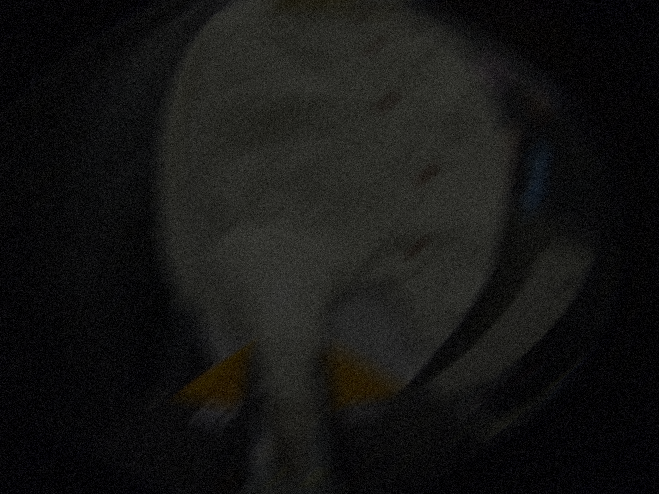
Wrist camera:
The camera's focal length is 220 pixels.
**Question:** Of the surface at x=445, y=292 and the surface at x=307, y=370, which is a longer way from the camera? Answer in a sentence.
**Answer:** Of the surface at x=445, y=292 and the surface at x=307, y=370, the more remote from the camera is the surface at x=445, y=292.

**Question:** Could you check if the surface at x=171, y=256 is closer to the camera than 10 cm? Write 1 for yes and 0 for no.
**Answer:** 0

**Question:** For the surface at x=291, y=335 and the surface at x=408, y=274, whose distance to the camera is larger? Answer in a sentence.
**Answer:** Of the two, the surface at x=291, y=335 and the surface at x=408, y=274, the farther is the surface at x=408, y=274.

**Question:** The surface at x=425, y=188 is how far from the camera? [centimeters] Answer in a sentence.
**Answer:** The camera's distance to the surface at x=425, y=188 comes out to 18 cm.

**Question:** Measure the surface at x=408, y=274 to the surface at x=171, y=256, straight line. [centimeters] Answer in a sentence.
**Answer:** The Euclidean distance from the surface at x=408, y=274 to the surface at x=171, y=256 measures 24 cm.

